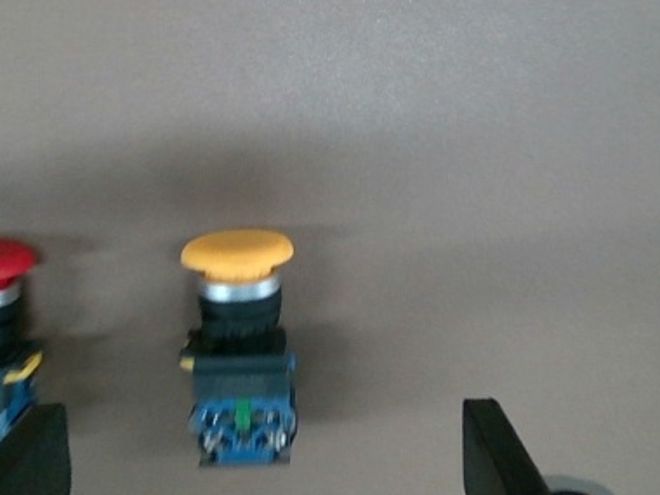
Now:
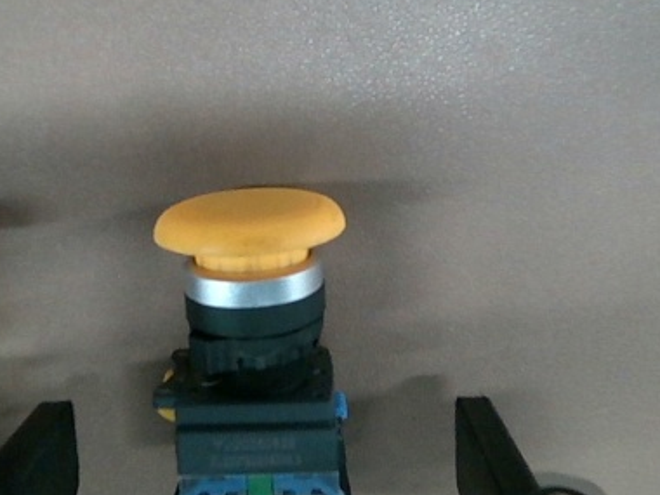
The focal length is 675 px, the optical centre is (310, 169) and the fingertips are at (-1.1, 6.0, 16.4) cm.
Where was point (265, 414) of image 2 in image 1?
[245, 363]
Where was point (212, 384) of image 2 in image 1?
[214, 346]
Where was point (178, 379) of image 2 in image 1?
[193, 344]
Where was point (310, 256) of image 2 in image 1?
[272, 270]
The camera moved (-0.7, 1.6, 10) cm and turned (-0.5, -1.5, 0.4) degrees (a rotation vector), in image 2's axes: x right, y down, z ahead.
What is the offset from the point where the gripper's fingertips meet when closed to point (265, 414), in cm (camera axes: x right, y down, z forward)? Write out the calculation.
Same point in image 1: (245, 363)
Lens distortion: small
With the camera's turn undone = (245, 363) rotated by (0.5, 1.5, -0.4) degrees = (264, 357)
Parallax in y = 357 - 414 = -57 px
Pixels from centre = 357 - 169 = 188 px
Depth = (focal length * move down - pixels from centre * move ahead) / parallax = (675 * 1.6 - 188 * 10) / (-57) = (1080 - 1880) / (-57) = -800 / (-57) = 14.0 cm
Right of the camera = (x - centre x) * depth / focal length = (265 - 310) * 14.0 / 675 = -0.9 cm
Down from the camera = (y - centre y) * depth / focal length = (414 - 169) * 14.0 / 675 = 5.1 cm
Offset = (right, down, depth) - fingertips = (-0.9, 5.1, 14.0) - (-1.1, 6.0, 16.4) = (0.2, -0.9, -2.4) cm
Between the fingers? maybe
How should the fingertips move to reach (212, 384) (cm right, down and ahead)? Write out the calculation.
Same point in image 1: (214, 346)
Lens distortion: small
With the camera's turn undone = (214, 346) rotated by (0.5, 1.5, -0.4) degrees = (233, 340)
Parallax in y = 340 - 384 = -44 px
Pixels from centre = 340 - 169 = 171 px
Depth = (focal length * move down - pixels from centre * move ahead) / parallax = (675 * 1.6 - 171 * 10) / (-44) = (1080 - 1710) / (-44) = -630 / (-44) = 14.3 cm
Right of the camera = (x - centre x) * depth / focal length = (212 - 310) * 14.3 / 675 = -2.1 cm
Down from the camera = (y - centre y) * depth / focal length = (384 - 169) * 14.3 / 675 = 4.6 cm
Offset = (right, down, depth) - fingertips = (-2.1, 4.6, 14.3) - (-1.1, 6.0, 16.4) = (-1.0, -1.4, -2.1) cm
Between the fingers? maybe
